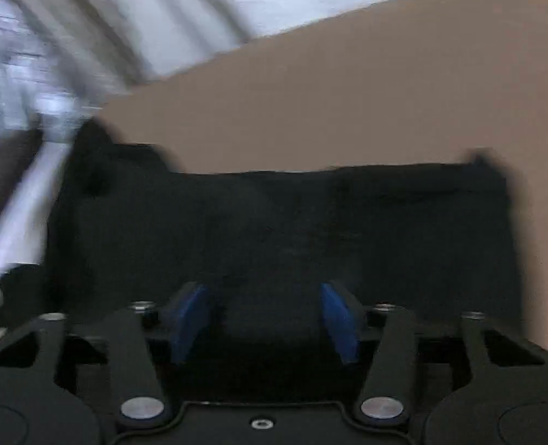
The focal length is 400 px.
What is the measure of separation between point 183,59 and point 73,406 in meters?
0.928

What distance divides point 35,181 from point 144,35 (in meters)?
0.487

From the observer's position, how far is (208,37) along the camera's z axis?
30.61 inches

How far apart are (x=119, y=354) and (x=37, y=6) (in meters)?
1.297

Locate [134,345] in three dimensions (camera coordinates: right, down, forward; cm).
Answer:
(-2.8, 2.5, 7.8)

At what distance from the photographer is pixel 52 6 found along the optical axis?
0.982 metres

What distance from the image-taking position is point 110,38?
1.151 m

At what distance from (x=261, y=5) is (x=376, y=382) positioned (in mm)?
706

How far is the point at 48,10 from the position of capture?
979mm

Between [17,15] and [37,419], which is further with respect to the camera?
[17,15]

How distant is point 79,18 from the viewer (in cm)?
106.4

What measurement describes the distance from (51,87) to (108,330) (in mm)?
1283

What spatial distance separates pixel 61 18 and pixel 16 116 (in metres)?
0.337

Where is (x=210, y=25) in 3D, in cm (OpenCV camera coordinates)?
(-12.6, -39.3, 74.3)

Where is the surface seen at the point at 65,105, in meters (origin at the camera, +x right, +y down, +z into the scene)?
(-0.659, -0.363, 1.133)

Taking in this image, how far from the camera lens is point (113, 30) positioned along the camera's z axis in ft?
3.739

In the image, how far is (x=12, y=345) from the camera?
0.072m

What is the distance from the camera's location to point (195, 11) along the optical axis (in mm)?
731

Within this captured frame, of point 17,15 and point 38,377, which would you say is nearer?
point 38,377

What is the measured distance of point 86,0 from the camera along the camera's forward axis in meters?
1.064
